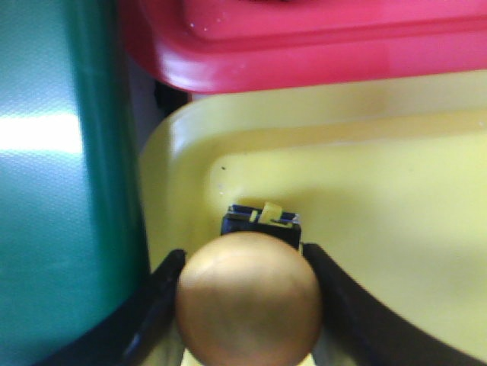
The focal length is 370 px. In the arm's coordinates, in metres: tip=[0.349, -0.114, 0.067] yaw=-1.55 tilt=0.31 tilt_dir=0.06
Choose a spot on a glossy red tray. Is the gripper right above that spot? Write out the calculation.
Glossy red tray: at (202, 46)
Going straight down, the gripper lands at: (248, 276)
Gap right in the image ≈ -0.016 m
Gap up in the image ≈ 0.081 m
Image right, in the arm's axes = (cos(yaw), sin(yaw)) = (cos(-1.55), sin(-1.55)) = (0.021, -1.000)
Image up, in the arm's axes = (-sin(yaw), cos(yaw)) = (1.000, 0.021)
Move = gap right × image right + gap up × image up = -0.016 × (0.021, -1.000) + 0.081 × (1.000, 0.021) = (0.081, 0.018) m
Target = tip + move = (0.349, -0.114) + (0.081, 0.018) = (0.430, -0.096) m
Distance to move = √(0.081² + 0.018²) = 0.083 m
Lined up (within 0.02 m)? 0.083 ≥ 0.02, so no
